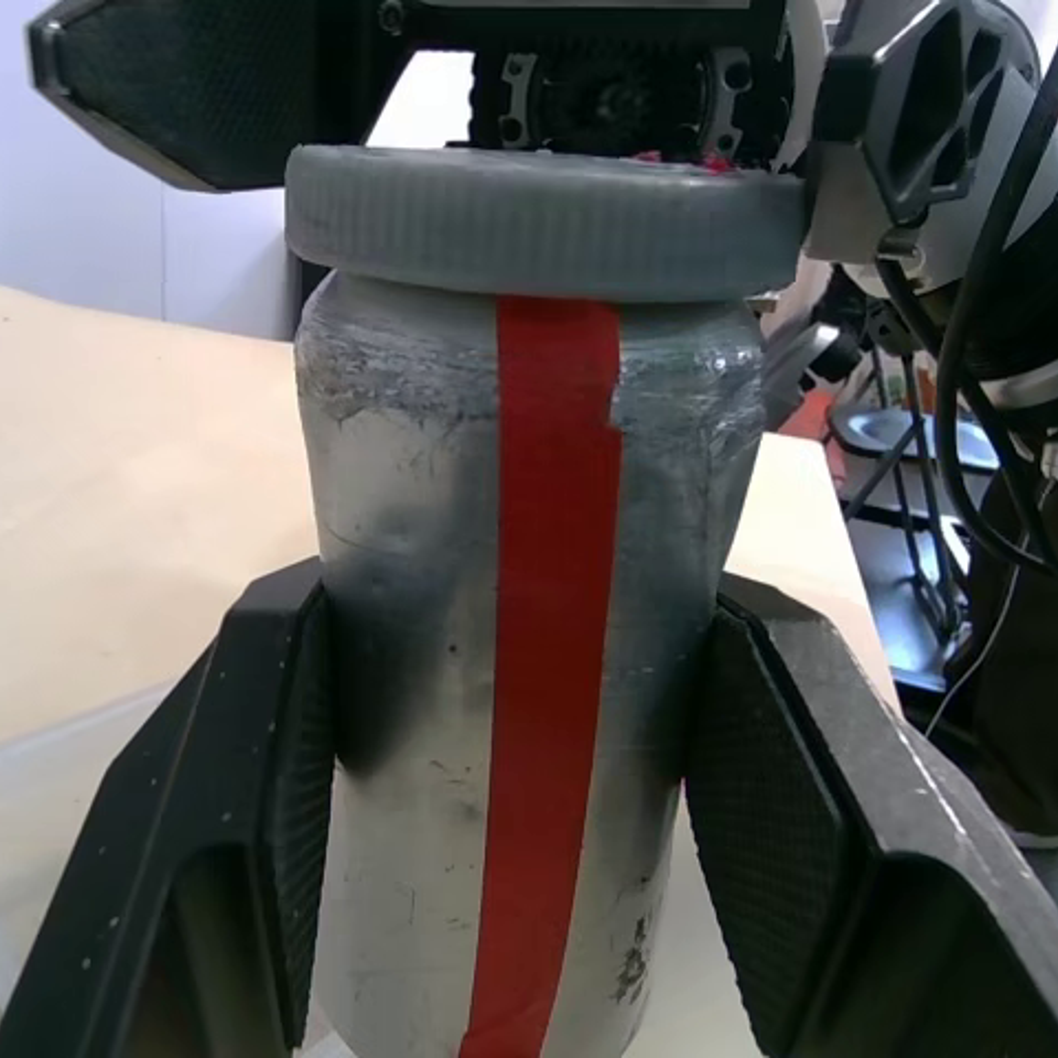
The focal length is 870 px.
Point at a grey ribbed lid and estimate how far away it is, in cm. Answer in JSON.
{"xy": [483, 221], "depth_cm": 6.4}
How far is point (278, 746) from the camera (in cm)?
6.5
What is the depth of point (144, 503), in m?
0.428
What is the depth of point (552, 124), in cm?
12.7
